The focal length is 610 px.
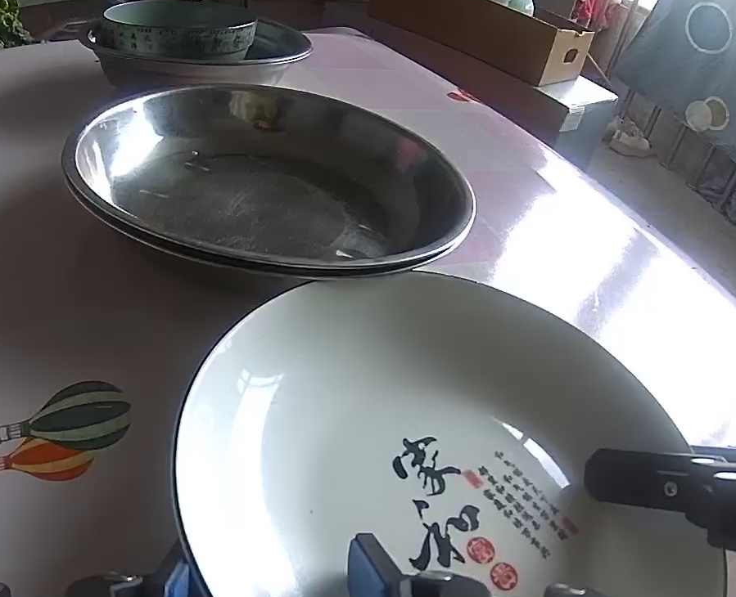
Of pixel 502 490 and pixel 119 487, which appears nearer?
pixel 119 487

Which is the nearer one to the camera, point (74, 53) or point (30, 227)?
point (30, 227)

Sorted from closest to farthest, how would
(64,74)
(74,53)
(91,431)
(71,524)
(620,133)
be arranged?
(71,524), (91,431), (64,74), (74,53), (620,133)

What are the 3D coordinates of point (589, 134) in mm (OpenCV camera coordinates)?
(472, -359, 1215)

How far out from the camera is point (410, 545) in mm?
177

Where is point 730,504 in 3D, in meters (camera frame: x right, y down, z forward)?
(0.114, 0.056, 0.157)

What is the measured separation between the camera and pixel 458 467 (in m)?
0.207

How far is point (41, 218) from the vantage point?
272 mm

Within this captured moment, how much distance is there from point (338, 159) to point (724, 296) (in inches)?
12.03

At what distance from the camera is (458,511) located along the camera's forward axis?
0.192 m

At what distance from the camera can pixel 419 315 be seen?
0.241 metres

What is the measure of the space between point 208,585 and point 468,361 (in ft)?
0.483

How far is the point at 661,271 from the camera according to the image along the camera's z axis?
406 millimetres

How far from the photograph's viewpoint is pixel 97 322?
0.227 m

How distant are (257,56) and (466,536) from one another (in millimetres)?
398

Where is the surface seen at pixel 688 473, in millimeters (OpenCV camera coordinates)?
(105, 50, 172)

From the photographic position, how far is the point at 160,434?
7.61 inches

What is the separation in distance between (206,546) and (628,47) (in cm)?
283.2

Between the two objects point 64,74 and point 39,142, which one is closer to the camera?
point 39,142

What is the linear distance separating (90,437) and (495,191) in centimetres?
32.0

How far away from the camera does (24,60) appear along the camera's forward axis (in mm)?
451

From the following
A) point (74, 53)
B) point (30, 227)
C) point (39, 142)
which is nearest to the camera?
point (30, 227)

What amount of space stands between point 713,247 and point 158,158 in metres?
2.051
